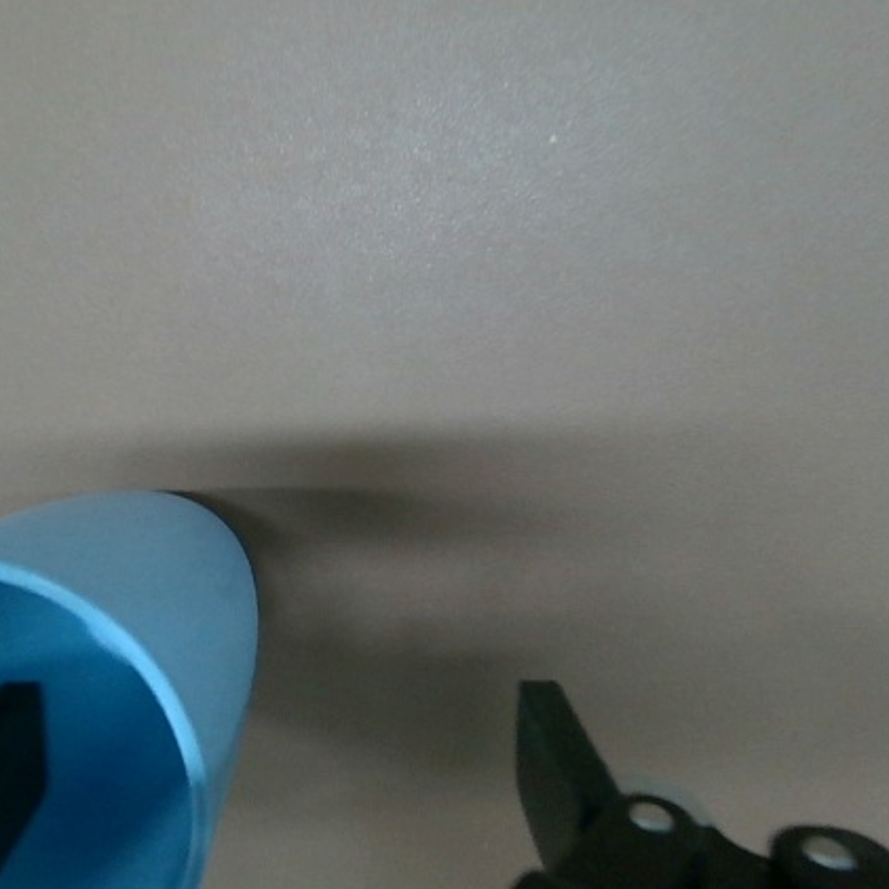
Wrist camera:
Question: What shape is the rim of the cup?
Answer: Round

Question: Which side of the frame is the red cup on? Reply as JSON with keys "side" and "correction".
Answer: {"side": "left", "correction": "the cup is blue, not red"}

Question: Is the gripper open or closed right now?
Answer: Open

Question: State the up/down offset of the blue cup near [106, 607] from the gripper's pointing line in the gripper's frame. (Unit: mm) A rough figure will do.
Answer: up: 31 mm

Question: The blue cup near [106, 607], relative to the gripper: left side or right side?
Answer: left

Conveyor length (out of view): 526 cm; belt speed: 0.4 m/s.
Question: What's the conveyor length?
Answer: The conveyor is 526 cm long.

